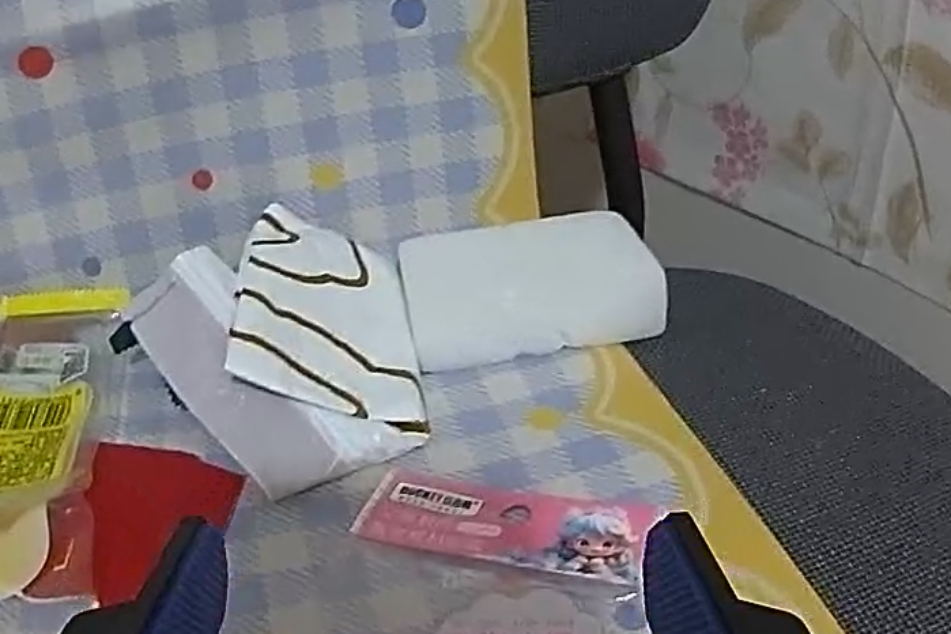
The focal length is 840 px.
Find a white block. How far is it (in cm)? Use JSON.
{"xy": [532, 293], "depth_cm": 33.2}
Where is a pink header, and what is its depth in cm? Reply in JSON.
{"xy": [538, 539], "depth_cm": 24.8}
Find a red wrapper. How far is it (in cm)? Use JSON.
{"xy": [151, 510], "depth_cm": 25.7}
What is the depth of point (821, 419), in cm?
27.6
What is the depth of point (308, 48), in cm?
33.9
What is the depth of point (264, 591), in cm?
23.7
